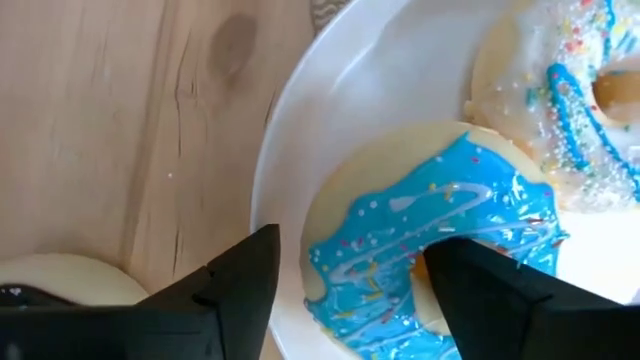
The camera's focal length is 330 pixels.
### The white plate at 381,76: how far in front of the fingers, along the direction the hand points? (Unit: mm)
38 millimetres.

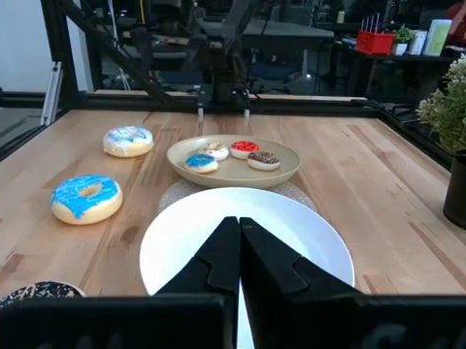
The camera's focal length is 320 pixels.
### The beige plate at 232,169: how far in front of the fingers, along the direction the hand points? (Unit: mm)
356 millimetres.

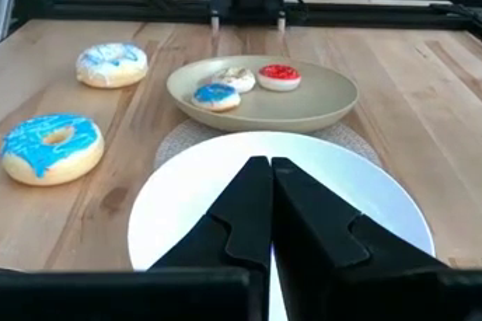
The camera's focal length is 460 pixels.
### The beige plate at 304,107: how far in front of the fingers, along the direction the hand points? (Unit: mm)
346 millimetres.

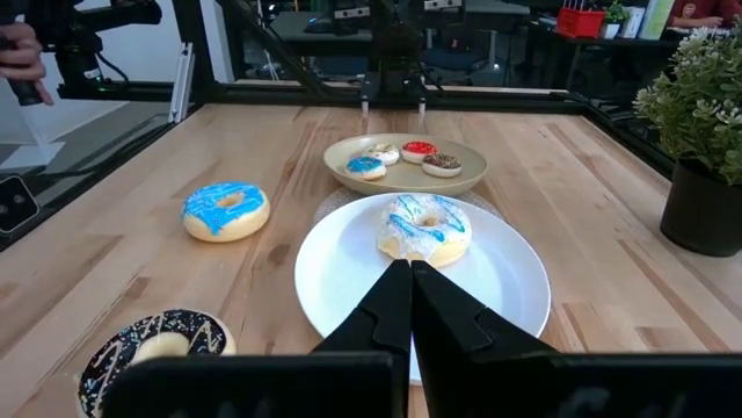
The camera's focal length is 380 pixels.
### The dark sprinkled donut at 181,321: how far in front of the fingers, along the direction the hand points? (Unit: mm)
105 millimetres.

